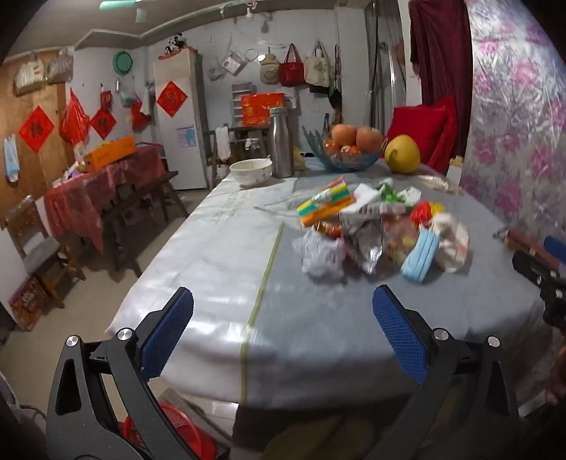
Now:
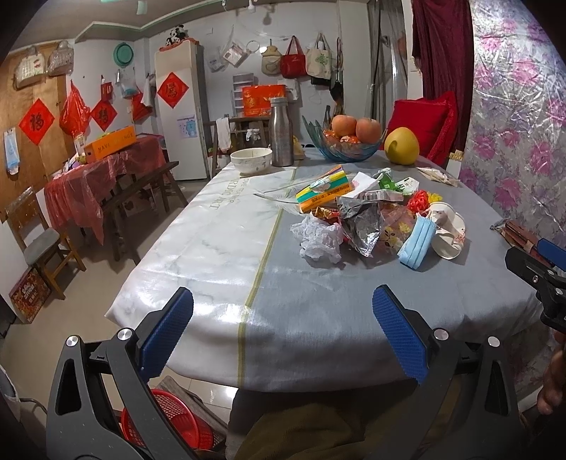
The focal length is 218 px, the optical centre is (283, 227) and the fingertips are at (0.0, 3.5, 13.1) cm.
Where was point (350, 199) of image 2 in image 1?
[352, 214]
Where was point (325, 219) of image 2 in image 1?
[327, 234]
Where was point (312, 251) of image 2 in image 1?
[314, 268]
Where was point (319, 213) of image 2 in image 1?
[321, 228]
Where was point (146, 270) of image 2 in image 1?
[146, 287]
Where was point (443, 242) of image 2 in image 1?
[447, 254]
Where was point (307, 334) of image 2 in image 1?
[311, 353]
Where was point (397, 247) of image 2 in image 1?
[400, 261]
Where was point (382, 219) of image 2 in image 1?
[385, 233]
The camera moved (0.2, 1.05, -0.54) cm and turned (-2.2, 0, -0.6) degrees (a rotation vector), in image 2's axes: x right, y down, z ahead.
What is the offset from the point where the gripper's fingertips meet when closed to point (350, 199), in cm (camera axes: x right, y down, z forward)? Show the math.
In image 1: (352, 214)
Lens distortion: small
Corrected for the turn = (352, 214) rotated by (2.2, 0, 0.6) degrees = (352, 206)
Shift in y = 206 - 199 = 7 px, too small to triangulate
Estimated depth ≈ 26.7 cm
Right of the camera ≈ 8.5 cm
Down from the camera ≈ -3.5 cm
Offset = (right, down, depth) - fingertips = (8.5, -3.5, 26.7) - (0.0, 3.5, 13.1) = (8.5, -7.0, 13.6) cm
Would the fingertips close on that exact spot? no
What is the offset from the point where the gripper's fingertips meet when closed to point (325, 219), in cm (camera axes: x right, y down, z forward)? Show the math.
In image 1: (327, 234)
Lens distortion: small
Corrected for the turn = (327, 234) rotated by (2.2, 0, 0.6) degrees = (327, 226)
Shift in y = 226 - 219 = 7 px, too small to triangulate
Estimated depth ≈ 30.7 cm
Right of the camera = (x - centre x) · depth / focal length = (325 - 283) · 30.7 / 218 = 5.9 cm
Down from the camera = (y - centre y) · depth / focal length = (219 - 227) · 30.7 / 218 = -1.1 cm
Offset = (right, down, depth) - fingertips = (5.9, -1.1, 30.7) - (0.0, 3.5, 13.1) = (5.9, -4.6, 17.6) cm
Would the fingertips close on that exact spot? no
